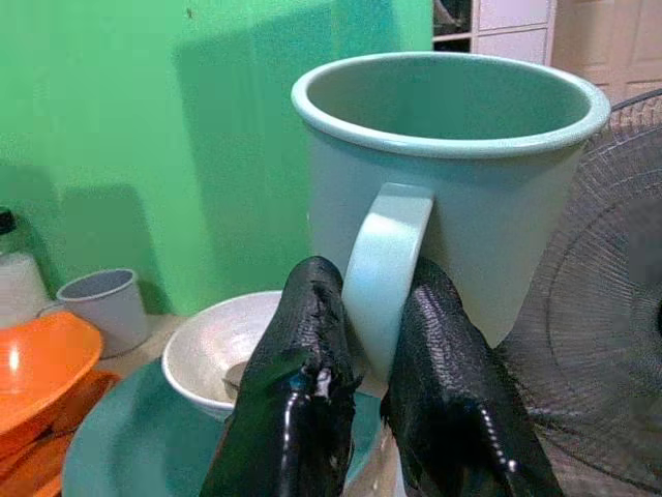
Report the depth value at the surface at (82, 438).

About 0.303 m

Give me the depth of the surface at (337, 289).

About 0.082 m

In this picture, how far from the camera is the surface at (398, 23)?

About 0.342 m

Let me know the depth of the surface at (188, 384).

About 0.322 m

